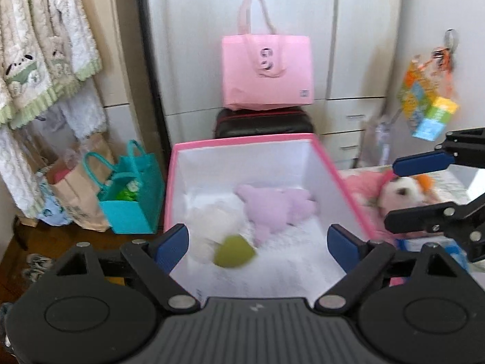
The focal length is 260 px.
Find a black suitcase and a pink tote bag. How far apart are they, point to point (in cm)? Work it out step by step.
Black suitcase: at (262, 122), depth: about 88.5 cm
Pink tote bag: at (266, 69), depth: about 83.9 cm
Gap in the image plane: about 18.2 cm
Depth gap = 88.5 - 83.9 = 4.6 cm
Straight-line distance = sqrt(gap in the image plane^2 + depth gap^2) = sqrt(18.2^2 + 4.6^2) = 18.8 cm
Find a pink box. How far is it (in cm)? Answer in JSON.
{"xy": [242, 139], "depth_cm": 36.4}
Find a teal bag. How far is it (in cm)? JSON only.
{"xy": [132, 192], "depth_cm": 90.4}
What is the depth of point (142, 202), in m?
0.852
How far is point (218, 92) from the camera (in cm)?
97.6
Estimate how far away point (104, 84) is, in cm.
93.5
